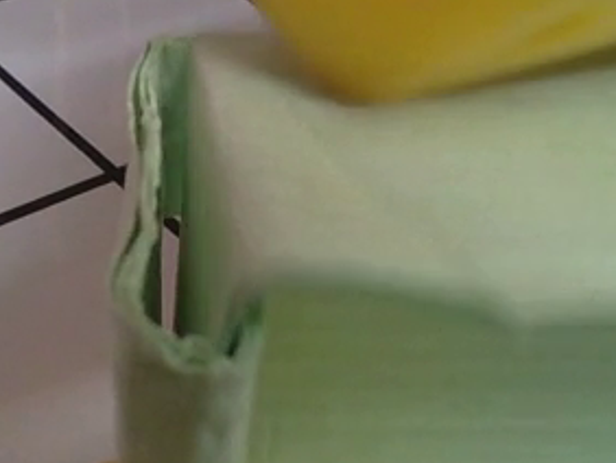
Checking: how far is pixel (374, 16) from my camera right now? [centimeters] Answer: Somewhere near 5.6 cm.
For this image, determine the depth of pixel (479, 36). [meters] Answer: 0.054 m or so.
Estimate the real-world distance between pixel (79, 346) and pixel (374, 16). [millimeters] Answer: I'd say 129 mm.
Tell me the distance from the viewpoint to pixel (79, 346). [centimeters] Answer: Looks like 16.9 cm.
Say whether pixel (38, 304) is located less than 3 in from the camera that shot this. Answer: No
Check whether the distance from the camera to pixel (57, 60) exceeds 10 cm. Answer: Yes
